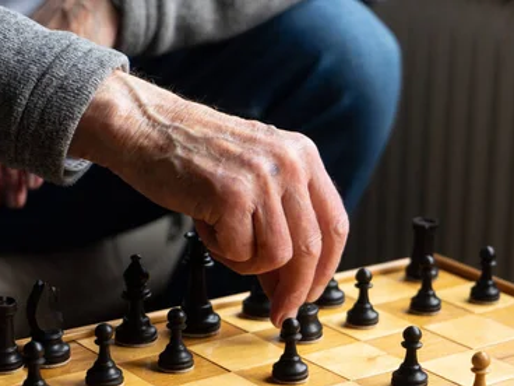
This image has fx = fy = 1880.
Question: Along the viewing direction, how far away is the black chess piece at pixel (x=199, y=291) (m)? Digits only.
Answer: 1.42

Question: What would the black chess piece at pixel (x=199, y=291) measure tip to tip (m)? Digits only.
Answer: 0.08

